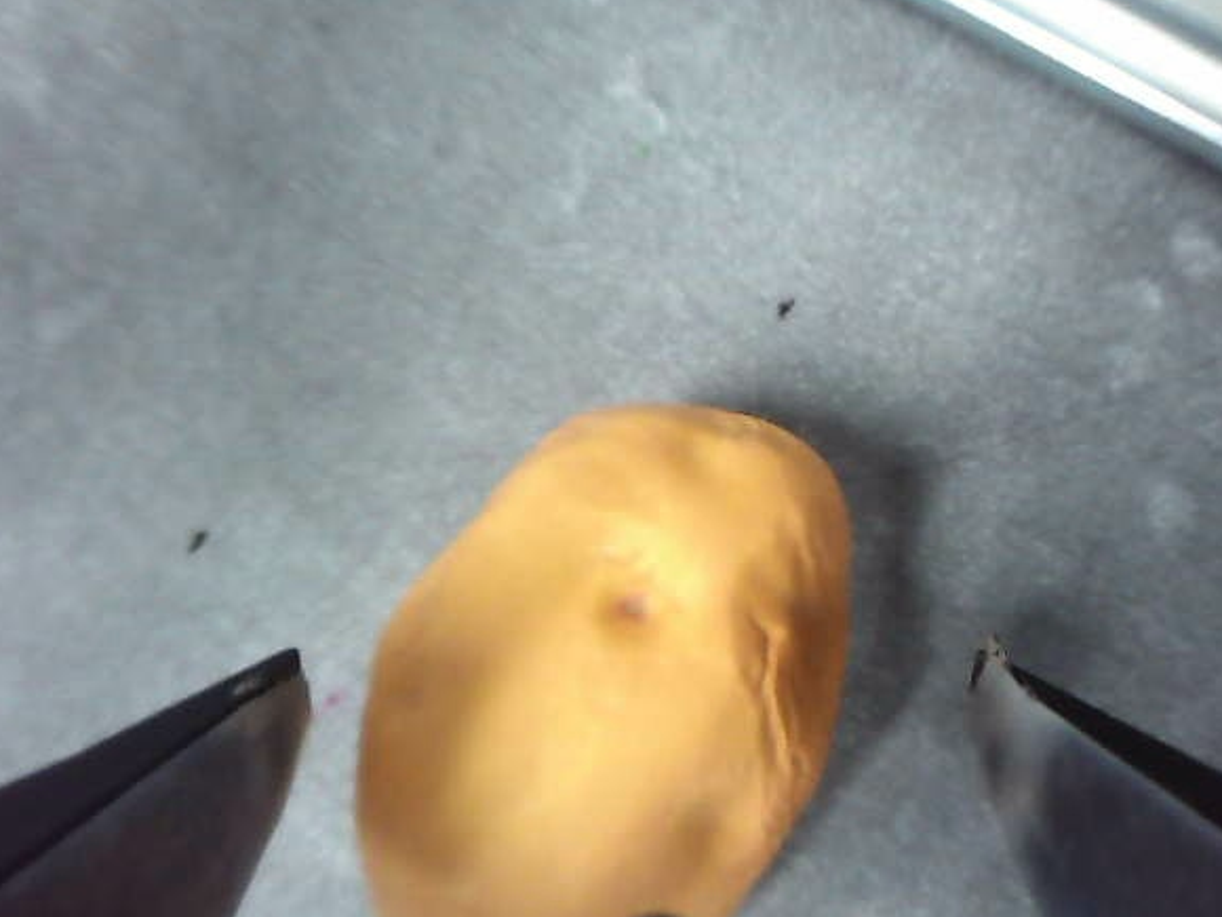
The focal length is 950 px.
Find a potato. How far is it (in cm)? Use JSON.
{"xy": [599, 717], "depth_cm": 11.1}
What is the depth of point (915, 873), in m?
0.155
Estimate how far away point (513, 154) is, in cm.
19.2
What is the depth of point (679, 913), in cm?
11.3
